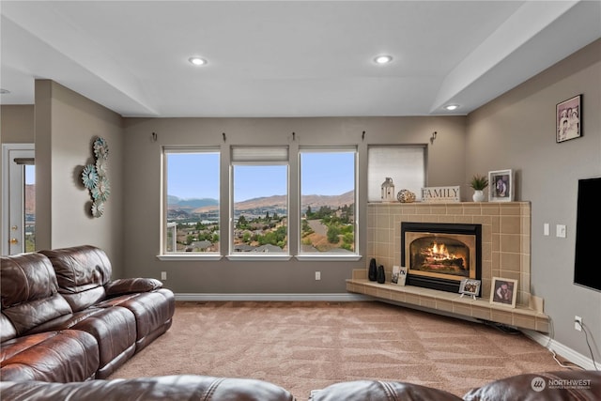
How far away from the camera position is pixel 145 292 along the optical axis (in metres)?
3.27

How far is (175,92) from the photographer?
4.15 meters

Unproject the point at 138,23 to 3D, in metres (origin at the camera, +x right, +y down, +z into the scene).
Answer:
(-1.37, -1.49, 2.66)

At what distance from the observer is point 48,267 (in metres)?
2.65

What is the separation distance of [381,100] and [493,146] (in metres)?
1.50

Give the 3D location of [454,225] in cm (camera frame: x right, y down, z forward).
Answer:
(193, 32, 396)

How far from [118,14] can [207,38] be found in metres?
0.70

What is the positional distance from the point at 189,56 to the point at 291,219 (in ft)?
8.14

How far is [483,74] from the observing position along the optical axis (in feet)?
10.2

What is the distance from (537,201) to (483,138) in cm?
123

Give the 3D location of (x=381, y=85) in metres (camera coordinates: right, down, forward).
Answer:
(1.03, -1.45, 4.00)

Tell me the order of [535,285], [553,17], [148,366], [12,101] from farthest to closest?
[12,101] → [535,285] → [148,366] → [553,17]

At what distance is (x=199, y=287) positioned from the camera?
4641 millimetres

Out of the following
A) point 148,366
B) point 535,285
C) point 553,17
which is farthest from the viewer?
point 535,285

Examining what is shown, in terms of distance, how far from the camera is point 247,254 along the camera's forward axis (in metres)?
4.69

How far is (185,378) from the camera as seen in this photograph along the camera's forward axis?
0.76 m

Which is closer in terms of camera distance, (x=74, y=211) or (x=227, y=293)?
(x=74, y=211)

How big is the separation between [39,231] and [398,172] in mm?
4422

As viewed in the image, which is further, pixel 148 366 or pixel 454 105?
pixel 454 105

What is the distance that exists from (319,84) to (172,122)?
2265 millimetres

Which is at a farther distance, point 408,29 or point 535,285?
point 535,285

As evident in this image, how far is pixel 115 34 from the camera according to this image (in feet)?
9.26

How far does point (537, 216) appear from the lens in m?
3.22
